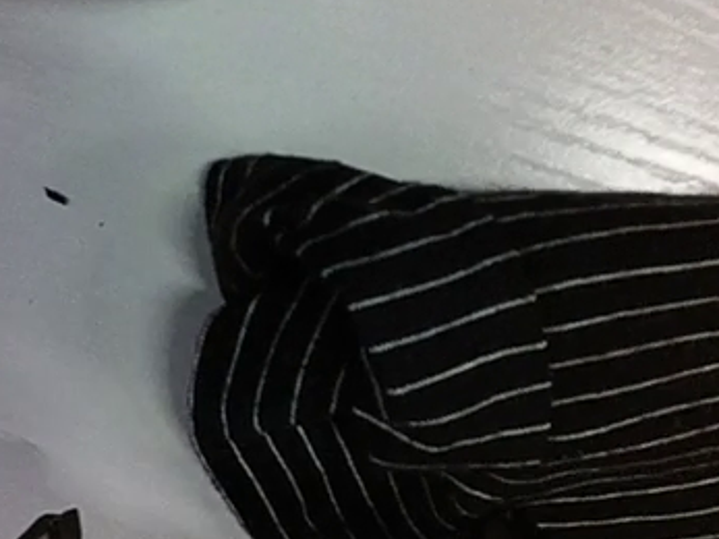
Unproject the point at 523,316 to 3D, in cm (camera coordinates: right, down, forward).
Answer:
(2.3, 0.7, 9.9)

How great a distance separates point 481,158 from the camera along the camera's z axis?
102mm

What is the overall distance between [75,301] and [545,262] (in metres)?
0.073

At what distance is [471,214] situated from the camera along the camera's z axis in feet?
0.331

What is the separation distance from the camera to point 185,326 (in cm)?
10.6

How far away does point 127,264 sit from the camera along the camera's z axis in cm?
10.5

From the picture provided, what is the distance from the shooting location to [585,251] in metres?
0.102

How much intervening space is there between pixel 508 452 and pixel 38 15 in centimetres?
10.0

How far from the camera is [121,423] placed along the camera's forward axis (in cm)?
10.9

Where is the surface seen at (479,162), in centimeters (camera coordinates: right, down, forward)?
(1.8, -1.5, 10.2)

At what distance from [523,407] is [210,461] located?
0.048 meters

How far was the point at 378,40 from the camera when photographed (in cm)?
10.0

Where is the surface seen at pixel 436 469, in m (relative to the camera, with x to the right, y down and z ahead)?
(0.011, 0.029, 0.101)

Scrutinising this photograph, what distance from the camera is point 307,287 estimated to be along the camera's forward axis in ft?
0.331

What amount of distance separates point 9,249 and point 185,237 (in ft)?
0.100

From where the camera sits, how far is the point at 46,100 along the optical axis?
0.102 metres

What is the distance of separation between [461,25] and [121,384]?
0.077 metres

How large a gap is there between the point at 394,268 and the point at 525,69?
0.116 feet
